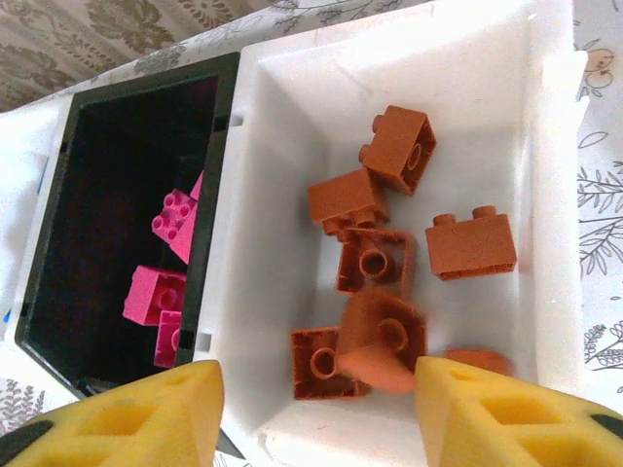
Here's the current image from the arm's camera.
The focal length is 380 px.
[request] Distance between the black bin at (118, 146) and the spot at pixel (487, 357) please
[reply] approx. 22.9 centimeters
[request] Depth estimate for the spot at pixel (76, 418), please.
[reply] approx. 6.4 centimeters
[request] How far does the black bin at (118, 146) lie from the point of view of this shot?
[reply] approx. 23.1 centimeters
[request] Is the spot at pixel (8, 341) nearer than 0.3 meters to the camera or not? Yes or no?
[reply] yes
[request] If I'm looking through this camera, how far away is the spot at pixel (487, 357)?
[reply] approx. 14.7 centimeters
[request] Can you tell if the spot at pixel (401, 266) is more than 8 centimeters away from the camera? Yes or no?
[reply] yes
